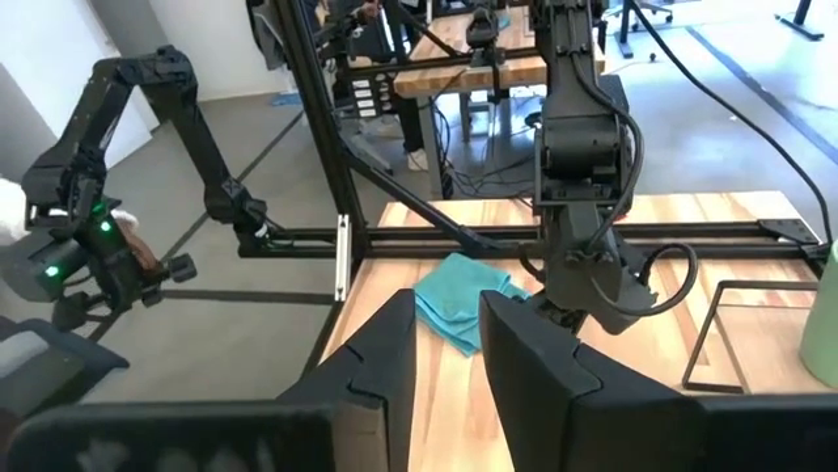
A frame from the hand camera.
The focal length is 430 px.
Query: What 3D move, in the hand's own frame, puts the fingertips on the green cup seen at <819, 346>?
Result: right 32.8 cm, down 15.7 cm, forward 20.4 cm
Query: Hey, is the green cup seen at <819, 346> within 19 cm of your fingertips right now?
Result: no
